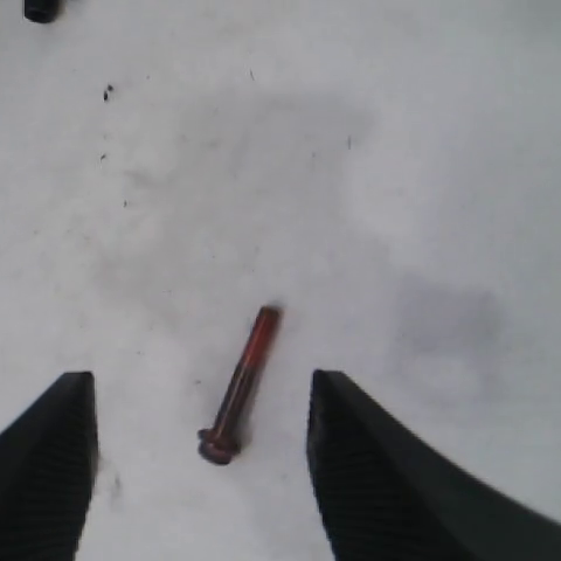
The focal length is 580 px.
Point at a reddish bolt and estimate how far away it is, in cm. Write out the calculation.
Position in the image: (240, 387)
Opposite edges: (213, 463), (261, 308)
Size in pixels = √((261 - 213)² + (463 - 308)²) = 162 px
Actual size ≈ 6.7 cm
Distance from the camera = focal length × actual size / size in pixels = 580 × 6.7 / 162 = 24.0 cm
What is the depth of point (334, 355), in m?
0.240
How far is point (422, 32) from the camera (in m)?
0.239
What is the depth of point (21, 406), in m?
0.311
